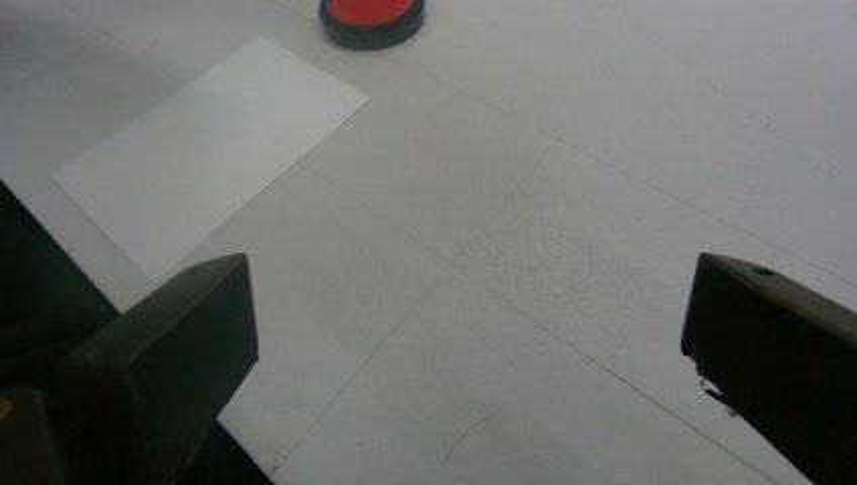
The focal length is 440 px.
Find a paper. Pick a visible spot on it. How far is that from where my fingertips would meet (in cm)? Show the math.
Where the fingertips would meet: at (462, 267), depth: about 11.2 cm
Paper: at (209, 152), depth: about 24.1 cm
Ahead = object depth - fingertip depth = 24.1 - 11.2 = 12.9 cm
Right of the fingertips: about -12.9 cm
Down from the fingertips: about -5.6 cm
Total distance = sqrt(ahead^2 + right^2 + down^2) = sqrt(12.9^2 + (-12.9)^2 + (-5.6)^2) = 19.1 cm
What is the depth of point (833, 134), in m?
0.219
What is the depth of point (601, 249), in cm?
19.5
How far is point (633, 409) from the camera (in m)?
0.161
